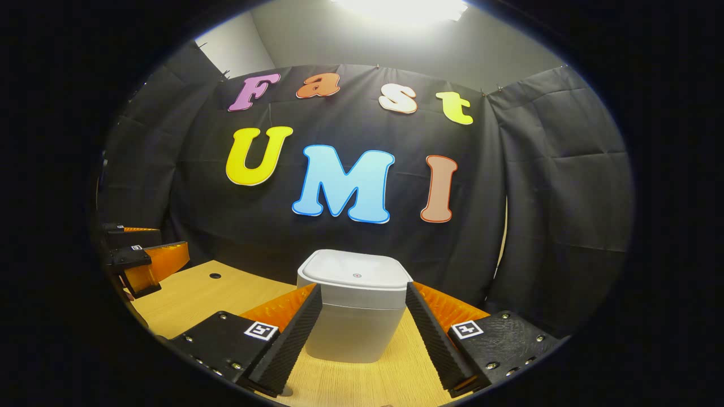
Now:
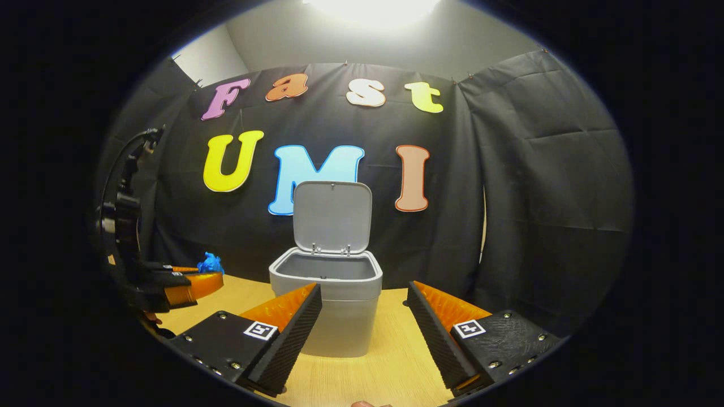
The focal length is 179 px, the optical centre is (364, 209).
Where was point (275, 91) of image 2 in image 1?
[306, 88]
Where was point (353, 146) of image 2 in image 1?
[383, 151]
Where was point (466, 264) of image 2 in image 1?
[481, 278]
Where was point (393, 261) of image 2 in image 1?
[410, 271]
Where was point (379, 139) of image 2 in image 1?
[409, 146]
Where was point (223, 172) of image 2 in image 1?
[247, 165]
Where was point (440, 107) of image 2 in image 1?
[470, 119]
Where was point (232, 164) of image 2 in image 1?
[257, 158]
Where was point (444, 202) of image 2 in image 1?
[467, 215]
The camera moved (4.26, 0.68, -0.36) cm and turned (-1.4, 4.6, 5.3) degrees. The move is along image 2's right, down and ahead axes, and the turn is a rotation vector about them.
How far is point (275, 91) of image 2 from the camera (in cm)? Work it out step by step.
In image 1: (306, 88)
Lens distortion: too large to triangulate
Depth by eye ≈ 61.6 cm
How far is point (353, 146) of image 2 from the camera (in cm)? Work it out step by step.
In image 1: (383, 151)
Lens distortion: too large to triangulate
Depth by eye ≈ 64.5 cm
